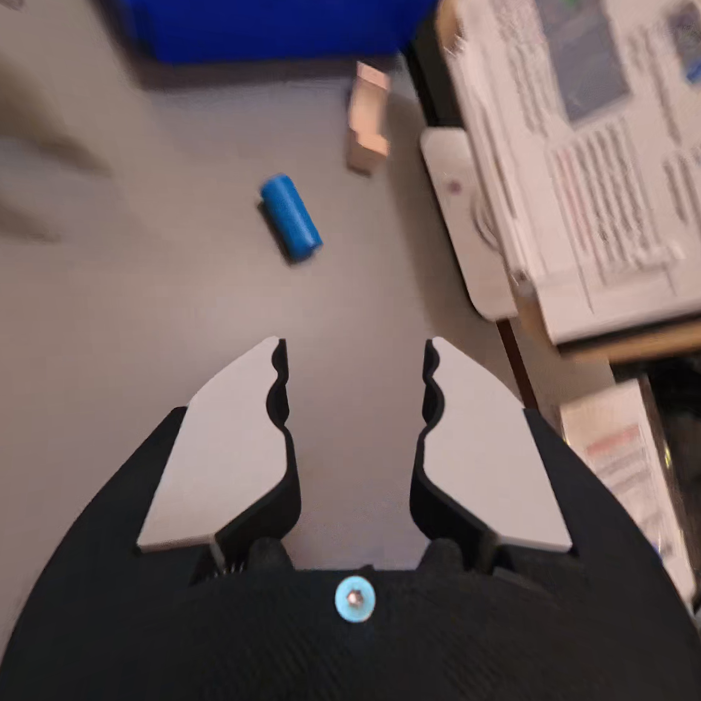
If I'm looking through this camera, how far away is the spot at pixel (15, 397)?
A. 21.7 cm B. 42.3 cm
A.

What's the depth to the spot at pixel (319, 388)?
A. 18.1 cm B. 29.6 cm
B.

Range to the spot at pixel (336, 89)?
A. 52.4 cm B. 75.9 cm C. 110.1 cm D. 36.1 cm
D.

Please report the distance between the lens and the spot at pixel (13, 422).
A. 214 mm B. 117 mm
A.

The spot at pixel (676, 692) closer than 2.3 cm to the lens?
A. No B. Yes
A.

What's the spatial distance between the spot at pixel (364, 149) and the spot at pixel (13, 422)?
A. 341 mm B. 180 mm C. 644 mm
A.

